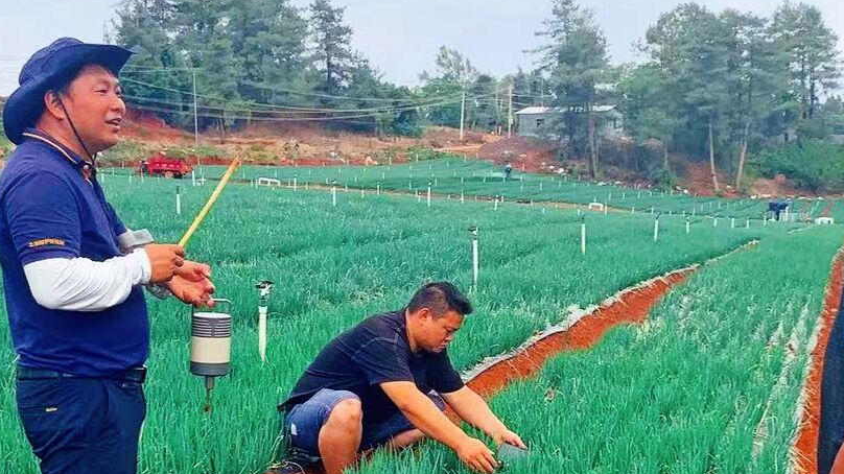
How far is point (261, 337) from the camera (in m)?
5.68
